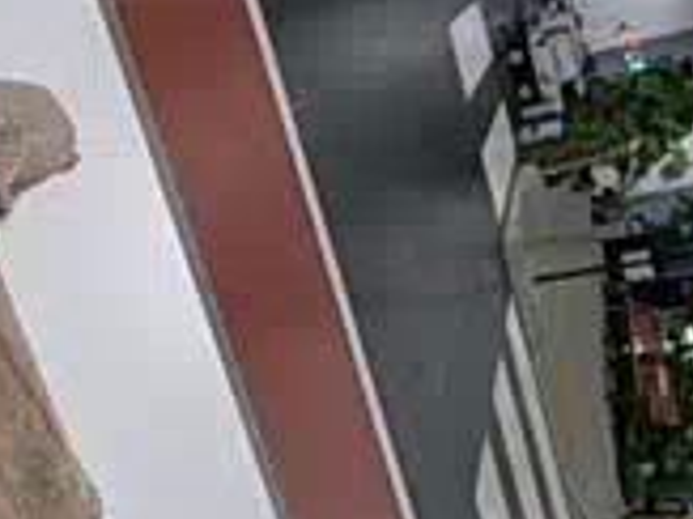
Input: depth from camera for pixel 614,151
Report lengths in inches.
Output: about 336.2 in
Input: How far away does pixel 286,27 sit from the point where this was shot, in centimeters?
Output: about 329.6 cm
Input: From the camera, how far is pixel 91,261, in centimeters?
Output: about 41.9 cm
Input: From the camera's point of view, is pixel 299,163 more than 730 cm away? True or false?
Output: false
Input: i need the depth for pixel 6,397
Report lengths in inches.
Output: about 13.2 in
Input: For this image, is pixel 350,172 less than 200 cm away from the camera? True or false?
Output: false
